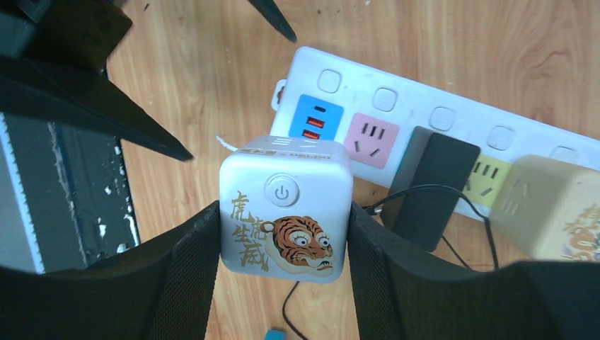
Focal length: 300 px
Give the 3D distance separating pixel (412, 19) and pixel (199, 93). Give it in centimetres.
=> The distance of pixel (412, 19) from pixel (199, 93) is about 18.5cm.
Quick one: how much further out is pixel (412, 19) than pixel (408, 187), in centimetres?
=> The front-to-back separation from pixel (408, 187) back to pixel (412, 19) is 5.0cm.
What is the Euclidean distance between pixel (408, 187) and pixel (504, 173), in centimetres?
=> The real-world distance between pixel (408, 187) and pixel (504, 173) is approximately 8.5cm.
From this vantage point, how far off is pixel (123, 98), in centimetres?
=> The picture puts pixel (123, 98) at a depth of 18.0cm.
